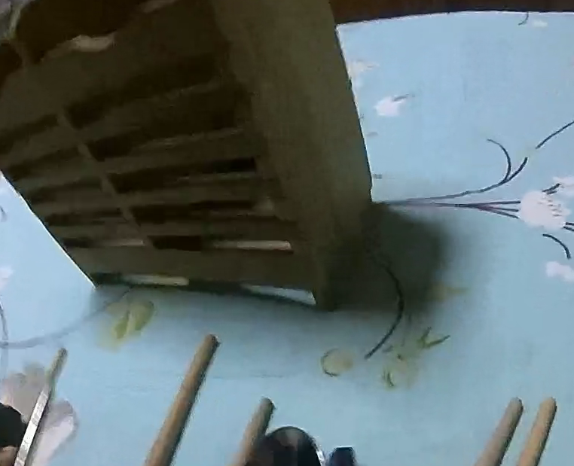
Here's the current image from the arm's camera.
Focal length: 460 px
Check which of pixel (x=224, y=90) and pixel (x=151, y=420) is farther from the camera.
pixel (x=151, y=420)
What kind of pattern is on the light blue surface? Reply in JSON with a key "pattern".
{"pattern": "floral, with flowers and thin curving stems"}
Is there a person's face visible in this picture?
No, there isn't a face anywhere in view.
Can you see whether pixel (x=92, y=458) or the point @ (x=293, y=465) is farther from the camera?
pixel (x=92, y=458)
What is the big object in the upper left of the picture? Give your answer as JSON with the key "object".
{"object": "a brown slatted rack or crate-like item with rows of openings"}
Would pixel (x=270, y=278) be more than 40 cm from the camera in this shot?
no
